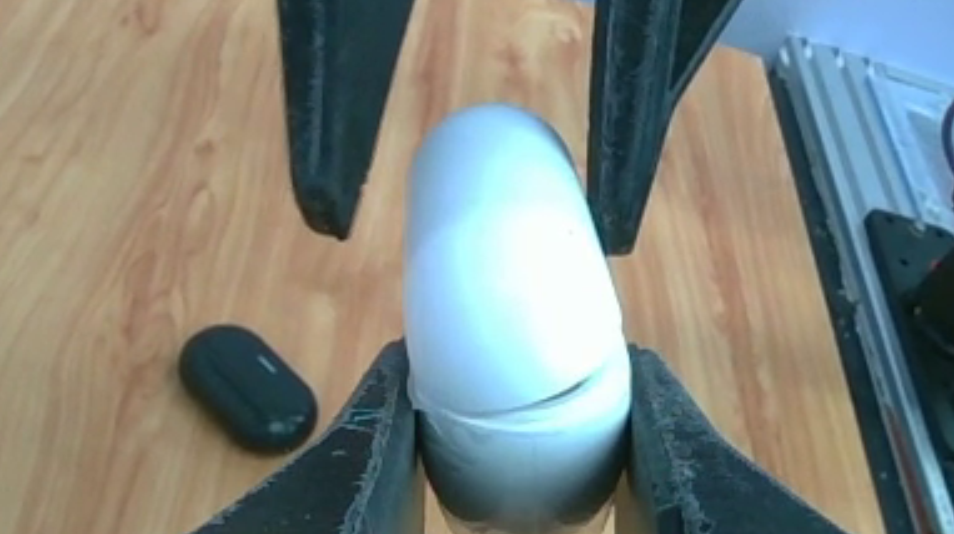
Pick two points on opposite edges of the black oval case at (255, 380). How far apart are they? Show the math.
Actual span: about 3.5 cm
Endpoints: (215, 417), (280, 358)
Span in the image = sqrt((280 - 215)^2 + (417 - 358)^2) = 88 px
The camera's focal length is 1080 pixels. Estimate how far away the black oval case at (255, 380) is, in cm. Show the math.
Depth = focal length * actual span / span in the image = 1080 * 3.5 / 88 = 43.0 cm
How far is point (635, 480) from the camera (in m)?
0.11
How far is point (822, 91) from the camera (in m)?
0.84
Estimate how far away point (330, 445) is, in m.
0.10
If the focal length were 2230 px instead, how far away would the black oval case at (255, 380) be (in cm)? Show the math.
Depth = focal length * actual span / span in the image = 2230 * 3.5 / 88 = 88.7 cm
